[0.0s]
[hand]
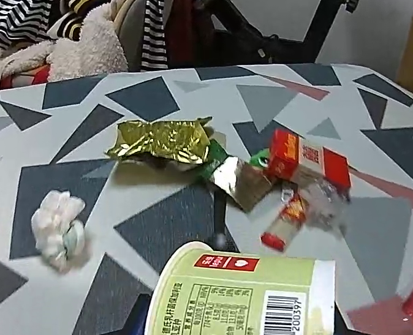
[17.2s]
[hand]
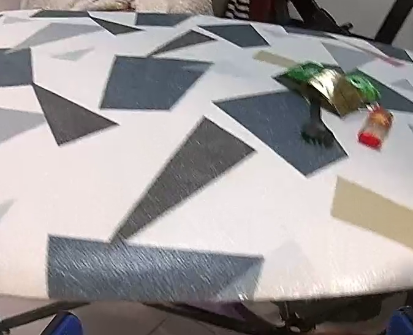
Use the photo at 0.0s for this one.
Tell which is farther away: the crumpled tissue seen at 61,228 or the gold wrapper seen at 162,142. the gold wrapper
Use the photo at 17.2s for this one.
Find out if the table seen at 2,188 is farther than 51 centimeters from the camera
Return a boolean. false
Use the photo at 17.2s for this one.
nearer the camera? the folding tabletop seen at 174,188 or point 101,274 point 101,274
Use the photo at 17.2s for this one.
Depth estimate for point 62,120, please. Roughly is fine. 30 centimeters
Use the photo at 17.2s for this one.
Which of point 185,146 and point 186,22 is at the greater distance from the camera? point 186,22
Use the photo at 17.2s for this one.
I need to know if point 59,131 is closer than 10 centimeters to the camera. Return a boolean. false
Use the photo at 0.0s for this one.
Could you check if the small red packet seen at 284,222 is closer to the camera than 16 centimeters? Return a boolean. false
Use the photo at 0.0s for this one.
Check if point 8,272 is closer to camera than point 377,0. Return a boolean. true
